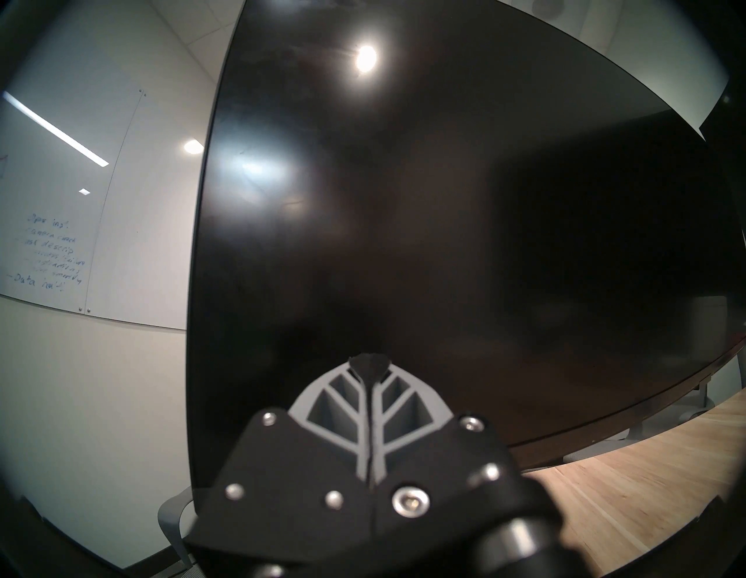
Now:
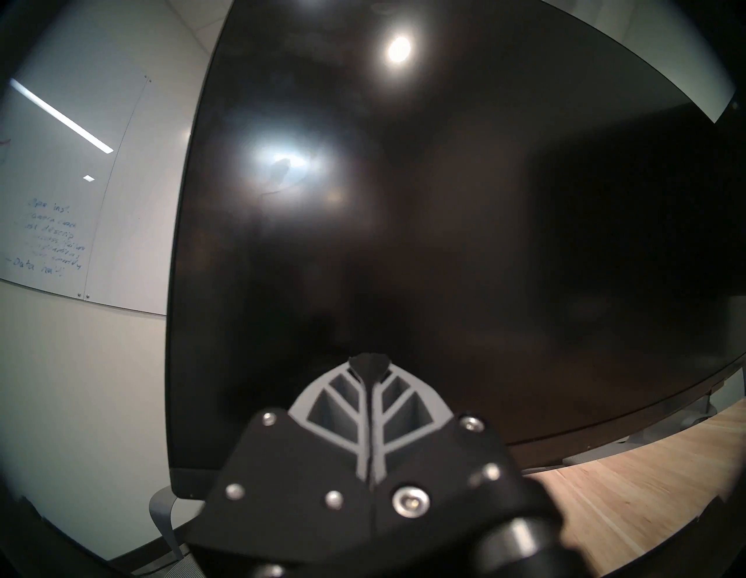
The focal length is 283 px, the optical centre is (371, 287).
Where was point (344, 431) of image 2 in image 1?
on the gripper
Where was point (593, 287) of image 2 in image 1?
[570, 301]
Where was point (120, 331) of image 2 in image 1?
[122, 343]
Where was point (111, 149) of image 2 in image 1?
[106, 163]
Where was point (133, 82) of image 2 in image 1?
[128, 95]
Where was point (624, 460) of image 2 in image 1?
[621, 455]
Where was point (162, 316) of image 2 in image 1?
[164, 327]
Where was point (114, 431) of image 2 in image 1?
[120, 442]
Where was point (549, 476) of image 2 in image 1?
[548, 474]
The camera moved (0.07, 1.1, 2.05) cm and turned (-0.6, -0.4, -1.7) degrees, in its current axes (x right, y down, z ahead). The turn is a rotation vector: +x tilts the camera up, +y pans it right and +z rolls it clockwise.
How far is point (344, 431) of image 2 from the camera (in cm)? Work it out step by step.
Match in image 1: it moves with the camera, so can't triangulate
Depth by eye ~ 8.8 cm
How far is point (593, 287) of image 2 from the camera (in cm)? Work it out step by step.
Match in image 1: (570, 301)
Lens distortion: too large to triangulate
Depth by eye ~ 15.3 cm
